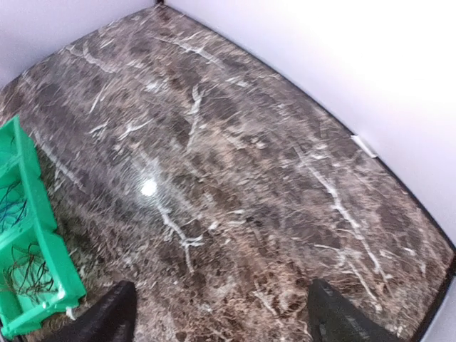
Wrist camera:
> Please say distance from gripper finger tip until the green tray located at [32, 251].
about 0.367 m
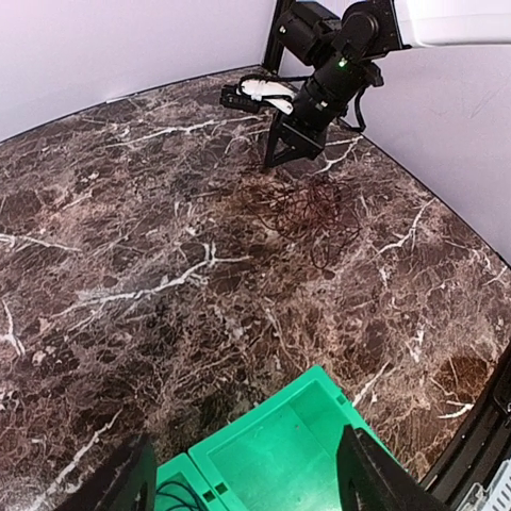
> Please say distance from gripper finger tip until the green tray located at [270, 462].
about 0.234 m
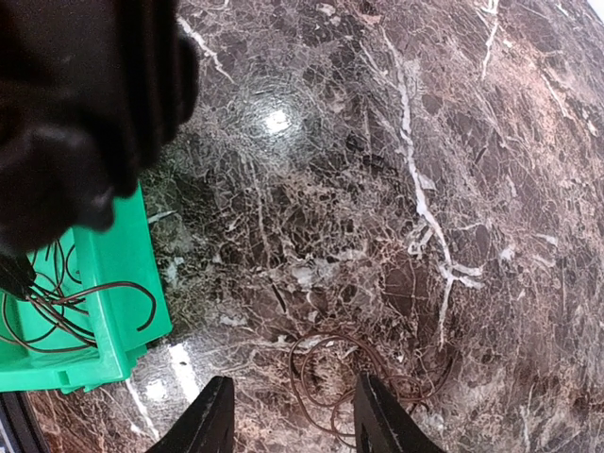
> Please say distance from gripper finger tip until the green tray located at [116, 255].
about 0.100 m
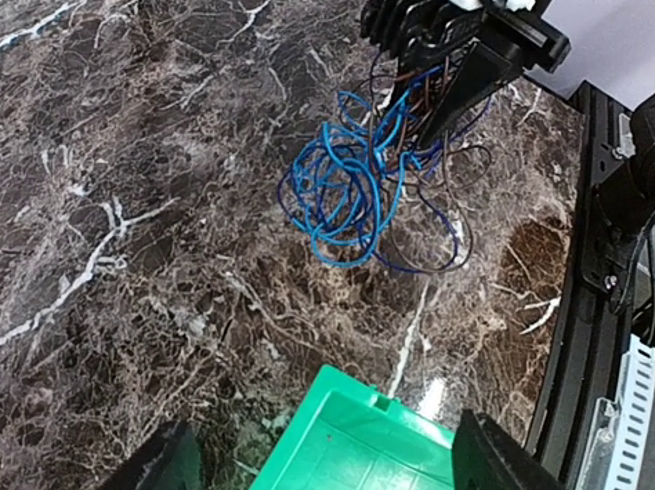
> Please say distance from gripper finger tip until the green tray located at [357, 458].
about 0.203 m
